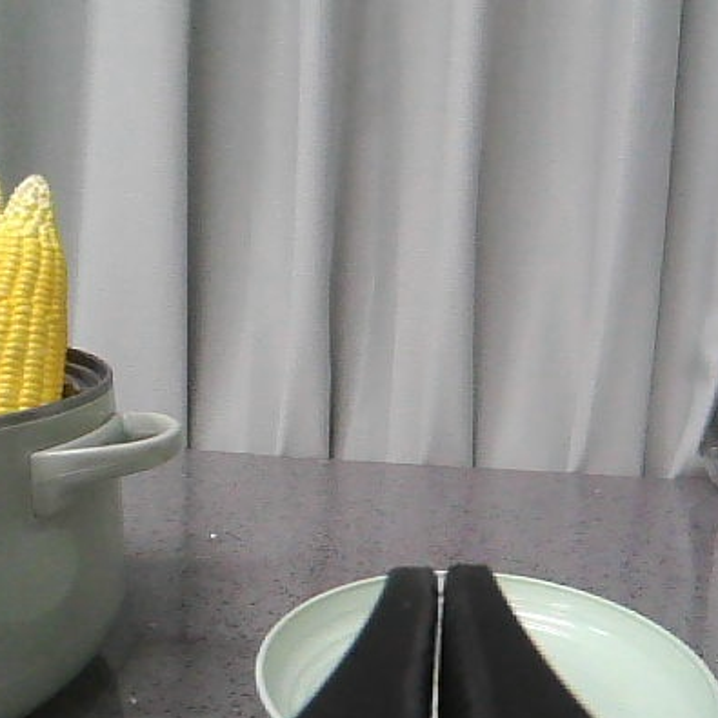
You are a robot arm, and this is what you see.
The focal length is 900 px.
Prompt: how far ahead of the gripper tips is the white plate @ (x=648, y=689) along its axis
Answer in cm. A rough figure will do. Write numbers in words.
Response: twenty-three centimetres

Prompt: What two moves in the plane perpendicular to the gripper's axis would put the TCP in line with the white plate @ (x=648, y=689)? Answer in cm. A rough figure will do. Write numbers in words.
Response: right by nine centimetres, down by nineteen centimetres

